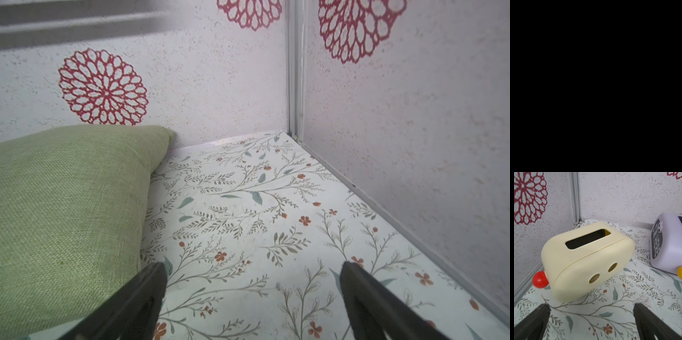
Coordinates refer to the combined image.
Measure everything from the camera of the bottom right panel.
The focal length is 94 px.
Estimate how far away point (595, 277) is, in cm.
17.5
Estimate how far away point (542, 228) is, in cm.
30.7
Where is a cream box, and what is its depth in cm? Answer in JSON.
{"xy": [586, 259], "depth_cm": 14.0}
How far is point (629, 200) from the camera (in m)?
0.388
